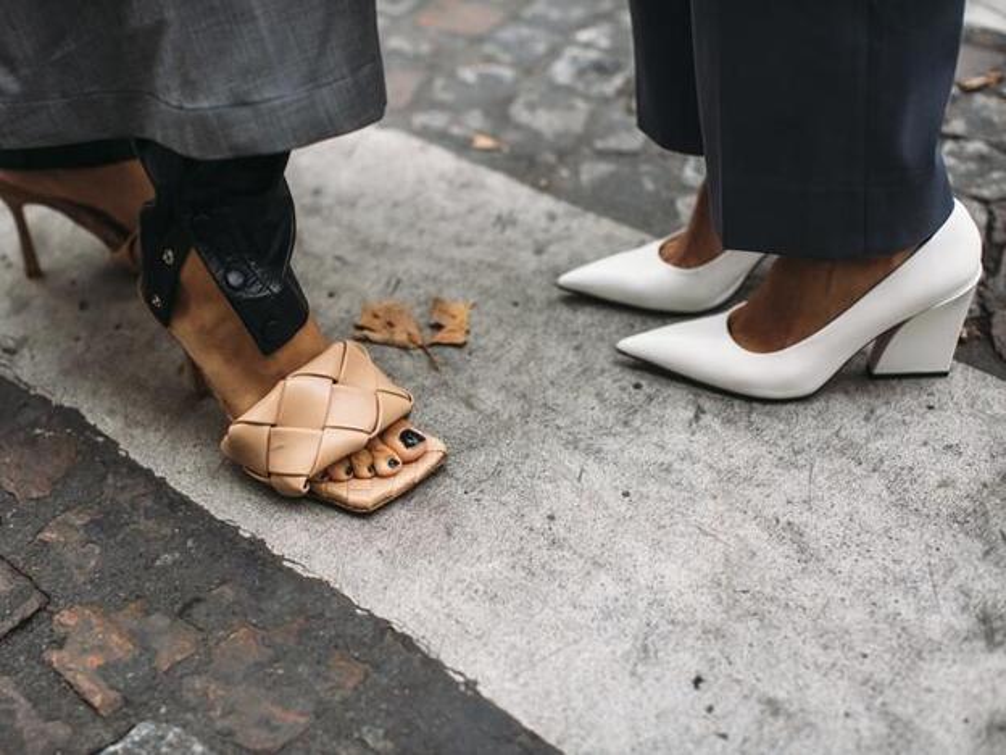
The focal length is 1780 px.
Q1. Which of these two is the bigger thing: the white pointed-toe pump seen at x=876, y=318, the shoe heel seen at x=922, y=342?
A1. The white pointed-toe pump, in real size.

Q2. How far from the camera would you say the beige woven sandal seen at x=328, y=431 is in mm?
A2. Roughly 1120 mm.

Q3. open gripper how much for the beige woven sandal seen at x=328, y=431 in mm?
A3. Probably around 96 mm.

